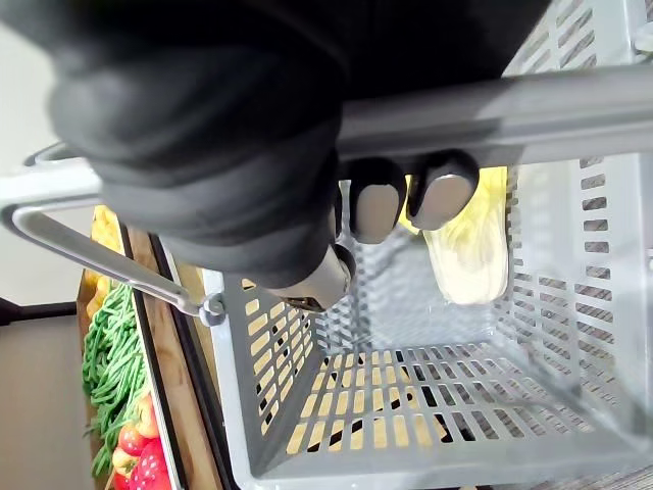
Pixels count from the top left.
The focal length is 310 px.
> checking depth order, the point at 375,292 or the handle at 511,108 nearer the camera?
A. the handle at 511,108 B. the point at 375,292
A
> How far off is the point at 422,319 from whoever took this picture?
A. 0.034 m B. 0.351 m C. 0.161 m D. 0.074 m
B
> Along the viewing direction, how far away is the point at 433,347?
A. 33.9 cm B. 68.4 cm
A
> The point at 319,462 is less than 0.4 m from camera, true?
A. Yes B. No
A
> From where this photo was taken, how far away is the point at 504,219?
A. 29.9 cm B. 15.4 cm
A
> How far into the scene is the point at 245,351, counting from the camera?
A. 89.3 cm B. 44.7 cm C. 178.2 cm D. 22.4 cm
D
